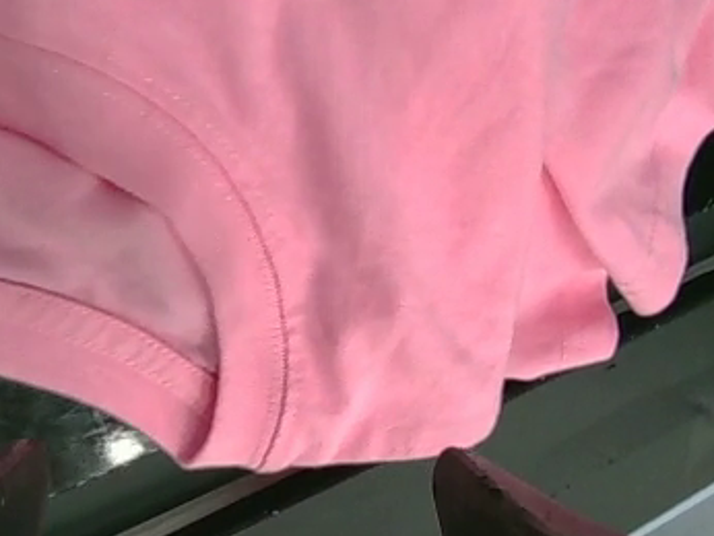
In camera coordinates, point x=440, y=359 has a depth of 8.8 inches.
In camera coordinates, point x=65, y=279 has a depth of 7.0 inches.
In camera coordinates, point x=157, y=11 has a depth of 6.5 inches.
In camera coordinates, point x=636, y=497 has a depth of 14.7 inches.
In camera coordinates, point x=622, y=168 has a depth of 9.7 inches.
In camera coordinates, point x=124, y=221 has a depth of 7.0 inches.
